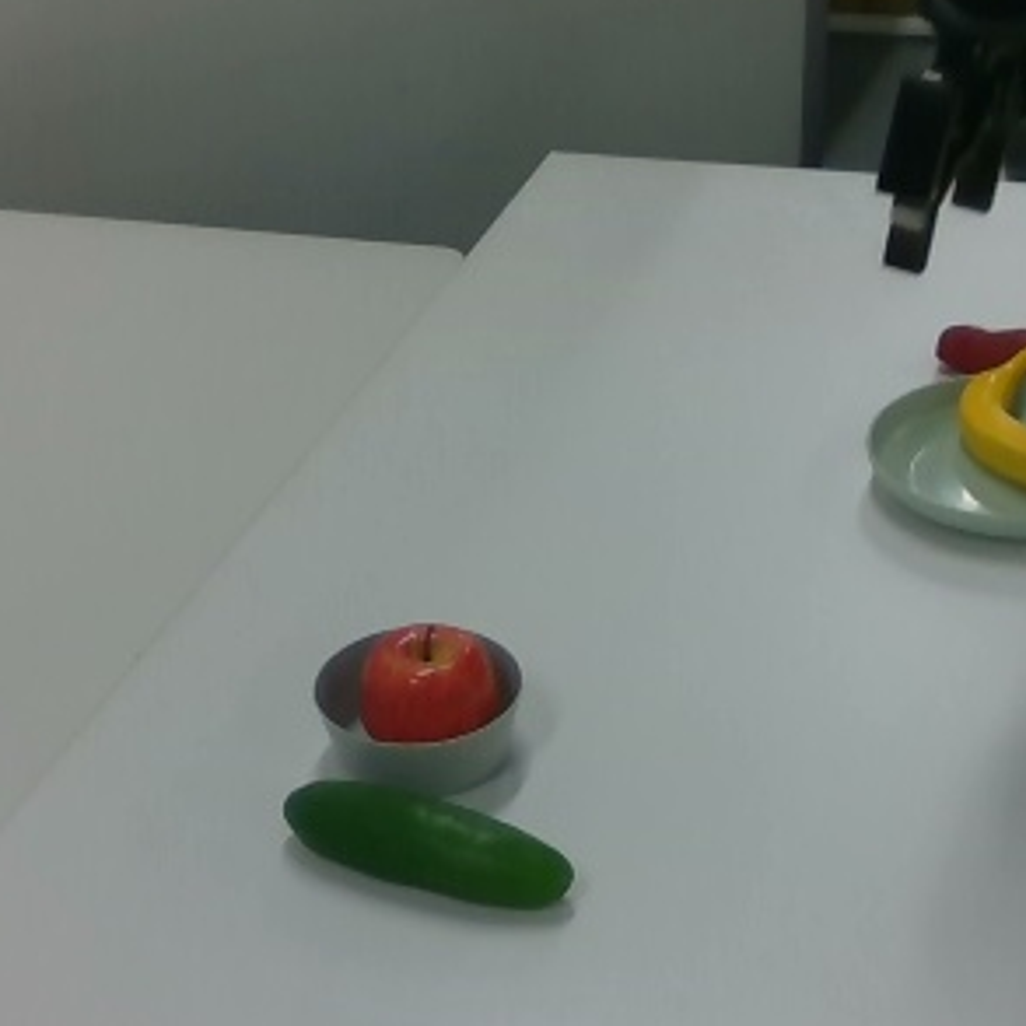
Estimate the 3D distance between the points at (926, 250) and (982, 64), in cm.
9.2
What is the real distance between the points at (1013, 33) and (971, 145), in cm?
5.7
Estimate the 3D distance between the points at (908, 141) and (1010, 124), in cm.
10.9
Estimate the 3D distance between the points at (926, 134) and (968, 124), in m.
0.04
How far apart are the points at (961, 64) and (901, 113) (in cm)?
3.9
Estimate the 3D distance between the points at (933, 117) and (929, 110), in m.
0.004
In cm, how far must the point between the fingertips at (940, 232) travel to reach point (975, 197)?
4.4
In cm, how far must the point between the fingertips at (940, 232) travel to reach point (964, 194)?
4.4
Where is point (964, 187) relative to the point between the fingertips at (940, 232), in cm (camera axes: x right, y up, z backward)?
1.9, 3.1, -2.6
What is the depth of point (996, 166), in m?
1.13
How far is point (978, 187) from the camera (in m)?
1.14
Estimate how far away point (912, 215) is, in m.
1.07
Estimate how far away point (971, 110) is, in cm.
104.9
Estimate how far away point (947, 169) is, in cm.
105.0
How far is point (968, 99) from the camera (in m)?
1.04
